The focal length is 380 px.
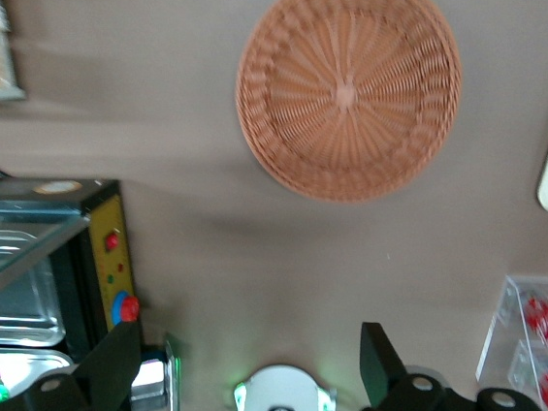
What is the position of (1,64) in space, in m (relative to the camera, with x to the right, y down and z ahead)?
(-0.398, -0.206, 0.556)

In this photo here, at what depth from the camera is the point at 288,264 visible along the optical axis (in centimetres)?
64.8

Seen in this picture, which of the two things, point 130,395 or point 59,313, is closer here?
point 59,313

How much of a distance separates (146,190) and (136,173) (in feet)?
0.102

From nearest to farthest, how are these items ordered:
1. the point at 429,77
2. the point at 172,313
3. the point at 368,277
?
the point at 429,77, the point at 368,277, the point at 172,313

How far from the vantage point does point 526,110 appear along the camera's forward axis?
1.765ft

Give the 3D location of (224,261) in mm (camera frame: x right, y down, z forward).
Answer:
(-86, 97, 654)

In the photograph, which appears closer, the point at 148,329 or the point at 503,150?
the point at 503,150

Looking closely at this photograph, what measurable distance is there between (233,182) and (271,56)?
19.9cm

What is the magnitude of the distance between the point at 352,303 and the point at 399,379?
57.7 cm

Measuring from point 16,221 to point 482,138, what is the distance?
0.673 meters

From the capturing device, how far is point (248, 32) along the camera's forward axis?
530 mm

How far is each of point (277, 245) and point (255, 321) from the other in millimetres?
161

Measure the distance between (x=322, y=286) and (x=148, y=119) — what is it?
0.397 m

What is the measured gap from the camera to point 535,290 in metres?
0.619

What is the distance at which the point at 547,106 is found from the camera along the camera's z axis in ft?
1.750

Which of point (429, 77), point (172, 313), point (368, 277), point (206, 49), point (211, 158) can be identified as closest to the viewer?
point (429, 77)

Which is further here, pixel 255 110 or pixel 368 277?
pixel 368 277

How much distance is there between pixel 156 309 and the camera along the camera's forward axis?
69.9cm

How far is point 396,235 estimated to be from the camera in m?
0.615

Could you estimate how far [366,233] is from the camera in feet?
2.027

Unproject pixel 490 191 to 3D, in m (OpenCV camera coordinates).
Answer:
(0.339, -0.022, 0.580)

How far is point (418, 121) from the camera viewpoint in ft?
1.744
